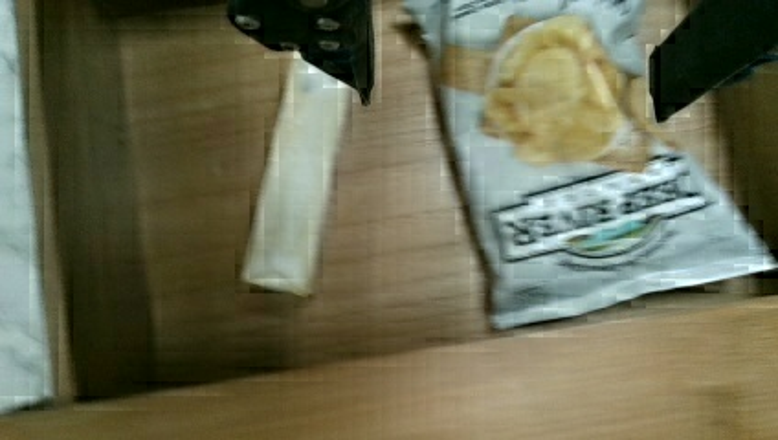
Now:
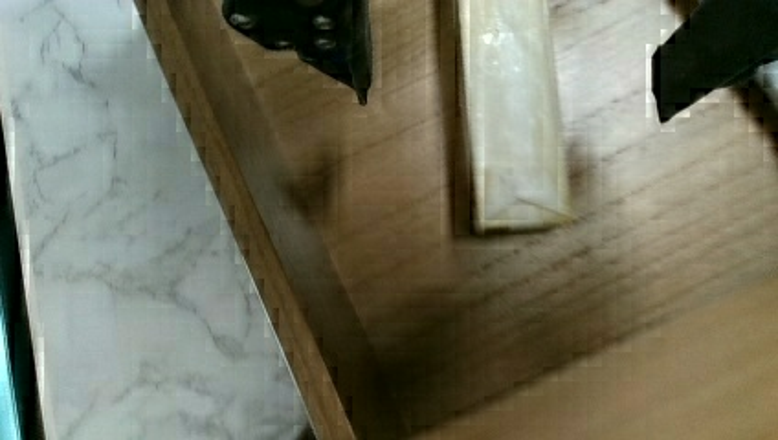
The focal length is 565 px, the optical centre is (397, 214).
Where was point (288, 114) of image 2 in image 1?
[152, 154]
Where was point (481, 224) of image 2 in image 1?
[246, 279]
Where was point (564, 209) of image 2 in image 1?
[302, 284]
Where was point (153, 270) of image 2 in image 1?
[21, 236]
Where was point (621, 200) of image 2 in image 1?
[368, 289]
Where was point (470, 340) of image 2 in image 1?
[226, 358]
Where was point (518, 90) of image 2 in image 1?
[299, 194]
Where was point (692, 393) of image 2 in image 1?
[259, 422]
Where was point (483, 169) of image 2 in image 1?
[256, 241]
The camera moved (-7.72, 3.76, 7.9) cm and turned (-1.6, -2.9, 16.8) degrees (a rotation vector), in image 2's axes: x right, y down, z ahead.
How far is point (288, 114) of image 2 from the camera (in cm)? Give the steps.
In image 1: (152, 154)
Lens distortion: small
Without the rotation = (152, 154) rotated by (1.6, 2.9, -16.8) degrees = (176, 208)
Disparity in x = 176 − 288 = -112 px
Pixels from centre = 176 − 397 = -221 px
Depth = (focal length × move right − pixels from centre × move ahead) ÷ disparity = (565 × (-7.72) − (-221) × 7.9) ÷ (-112) = (-4361.8 − (-1745.9)) ÷ (-112) = -2615.9 ÷ (-112) = 23.4 cm
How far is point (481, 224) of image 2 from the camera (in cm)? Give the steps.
In image 1: (246, 279)
Lens distortion: small
Without the rotation = (246, 279) rotated by (1.6, 2.9, -16.8) degrees = (299, 299)
Disparity in x = 299 − 481 = -182 px
Pixels from centre = 299 − 397 = -98 px
Depth = (focal length × move right − pixels from centre × move ahead) ÷ disparity = (565 × (-7.72) − (-98) × 7.9) ÷ (-182) = (-4361.8 − (-774.2)) ÷ (-182) = -3587.6 ÷ (-182) = 19.7 cm
